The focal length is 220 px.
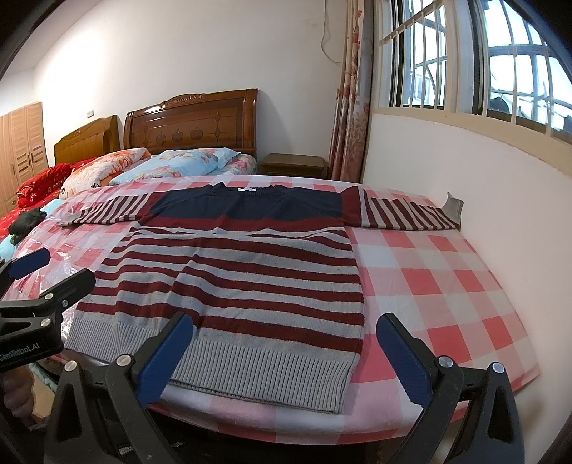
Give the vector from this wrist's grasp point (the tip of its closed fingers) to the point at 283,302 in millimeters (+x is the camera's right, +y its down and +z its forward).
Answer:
(-1, 17, 90)

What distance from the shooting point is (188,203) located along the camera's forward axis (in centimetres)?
41.8

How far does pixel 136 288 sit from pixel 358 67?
148.9 cm

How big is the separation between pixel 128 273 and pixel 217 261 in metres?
0.12

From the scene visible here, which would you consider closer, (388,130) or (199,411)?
(199,411)

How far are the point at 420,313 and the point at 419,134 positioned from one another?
665 mm

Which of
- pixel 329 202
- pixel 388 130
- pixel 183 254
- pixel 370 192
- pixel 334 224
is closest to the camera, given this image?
pixel 183 254

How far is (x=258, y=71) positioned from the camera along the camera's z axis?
135.6cm

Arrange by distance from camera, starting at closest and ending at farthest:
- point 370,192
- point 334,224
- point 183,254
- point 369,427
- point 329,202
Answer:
point 369,427, point 183,254, point 334,224, point 329,202, point 370,192

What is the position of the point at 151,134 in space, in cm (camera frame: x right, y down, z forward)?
(-123.3, -107.7, 159.7)

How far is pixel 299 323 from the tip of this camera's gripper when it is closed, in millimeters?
78

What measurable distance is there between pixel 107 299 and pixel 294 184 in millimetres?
452

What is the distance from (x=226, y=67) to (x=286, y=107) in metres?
0.66

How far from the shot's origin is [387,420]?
0.12 metres

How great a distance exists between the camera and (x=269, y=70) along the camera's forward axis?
4.415 feet

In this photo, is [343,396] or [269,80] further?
[269,80]

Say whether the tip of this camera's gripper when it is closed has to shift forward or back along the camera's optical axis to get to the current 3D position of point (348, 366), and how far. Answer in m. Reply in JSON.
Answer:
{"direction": "forward", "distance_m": 0.034}

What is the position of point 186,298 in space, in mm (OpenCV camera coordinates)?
(-97, 49, 204)

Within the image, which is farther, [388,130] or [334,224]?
[388,130]

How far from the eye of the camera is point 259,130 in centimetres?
165.3

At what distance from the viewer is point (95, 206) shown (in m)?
0.44

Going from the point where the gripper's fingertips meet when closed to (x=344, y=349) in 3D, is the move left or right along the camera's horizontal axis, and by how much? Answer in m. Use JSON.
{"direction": "right", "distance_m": 0.053}

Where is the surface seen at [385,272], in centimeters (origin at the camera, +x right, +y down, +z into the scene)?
(13.3, 3.0, 26.9)

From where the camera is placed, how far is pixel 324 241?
0.29 m

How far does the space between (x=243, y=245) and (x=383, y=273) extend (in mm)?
186

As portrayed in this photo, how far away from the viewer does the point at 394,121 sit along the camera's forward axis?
31.24 inches

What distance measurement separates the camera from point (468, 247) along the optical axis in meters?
0.33
